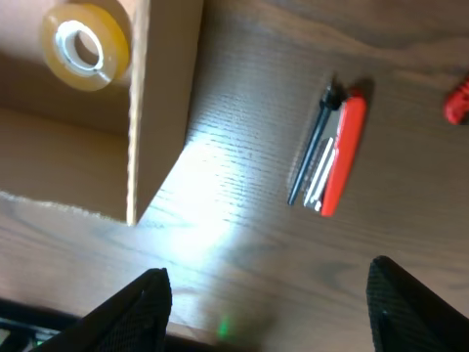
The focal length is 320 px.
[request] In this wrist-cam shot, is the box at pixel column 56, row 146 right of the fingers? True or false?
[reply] False.
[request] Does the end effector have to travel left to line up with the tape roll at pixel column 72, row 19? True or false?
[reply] True.
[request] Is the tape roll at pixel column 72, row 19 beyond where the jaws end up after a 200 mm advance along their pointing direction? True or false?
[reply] False.
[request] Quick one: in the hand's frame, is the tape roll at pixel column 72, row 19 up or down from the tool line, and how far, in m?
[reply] 0.079 up
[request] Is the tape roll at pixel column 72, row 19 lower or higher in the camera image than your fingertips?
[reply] Higher.
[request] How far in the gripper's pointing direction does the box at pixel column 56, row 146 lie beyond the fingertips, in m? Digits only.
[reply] 0.146
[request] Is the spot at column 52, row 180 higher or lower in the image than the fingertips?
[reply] Higher.
